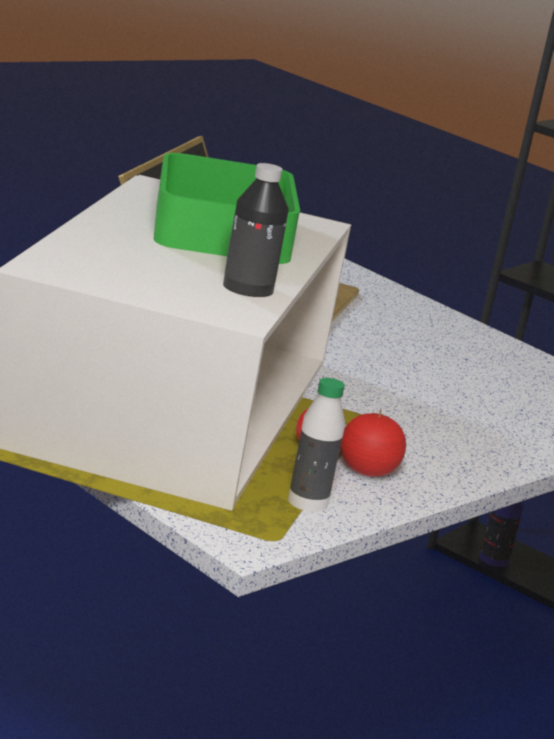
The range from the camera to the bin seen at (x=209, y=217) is 197 centimetres.
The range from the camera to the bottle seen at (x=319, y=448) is 182 centimetres.
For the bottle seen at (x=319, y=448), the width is 5 centimetres.
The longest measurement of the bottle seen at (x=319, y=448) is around 16 centimetres.
